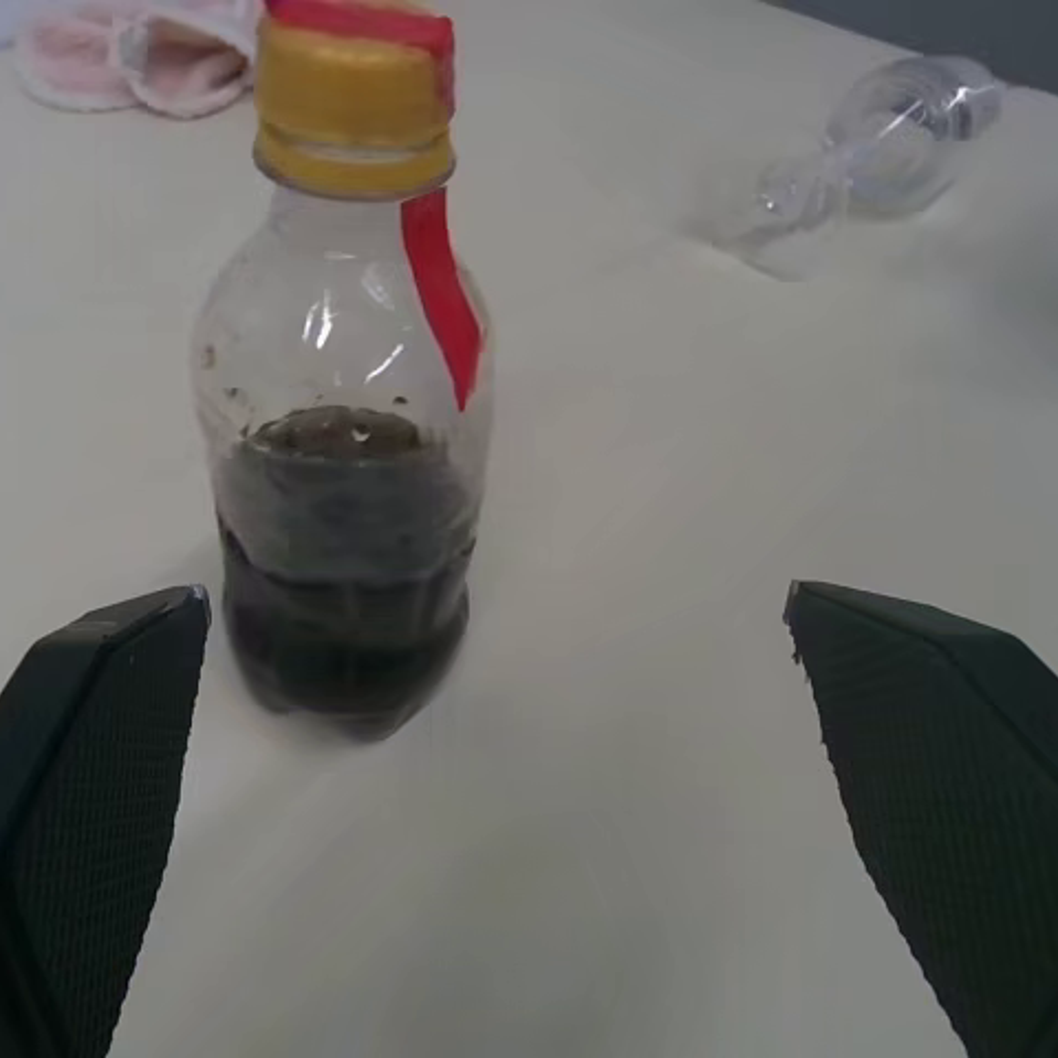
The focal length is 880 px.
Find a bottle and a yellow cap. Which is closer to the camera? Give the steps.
Bottle: pixel (338, 358), depth ≈ 16.2 cm
Yellow cap: pixel (353, 89), depth ≈ 13.1 cm
Depths: 13.1 < 16.2
Closer to the camera: yellow cap
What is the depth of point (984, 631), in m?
0.076
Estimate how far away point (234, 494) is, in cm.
18.0
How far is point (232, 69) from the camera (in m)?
0.480
